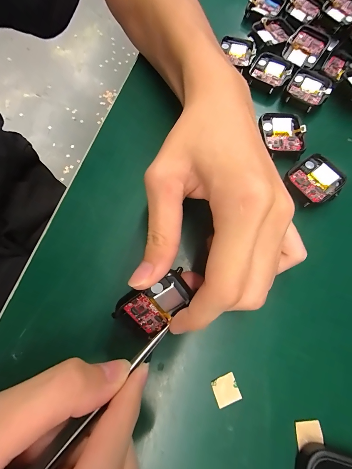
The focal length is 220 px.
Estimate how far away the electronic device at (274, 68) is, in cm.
21.5
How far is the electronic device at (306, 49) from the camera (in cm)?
22.2
